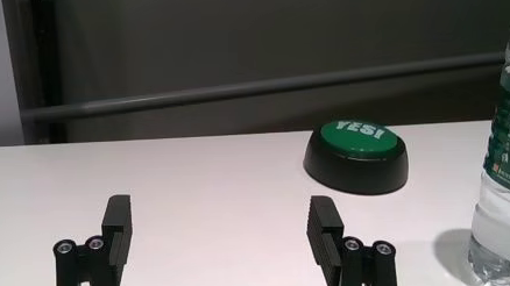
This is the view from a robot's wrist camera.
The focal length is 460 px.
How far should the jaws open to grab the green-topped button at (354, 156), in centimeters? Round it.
8 cm

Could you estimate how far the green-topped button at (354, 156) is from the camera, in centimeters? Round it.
36 cm

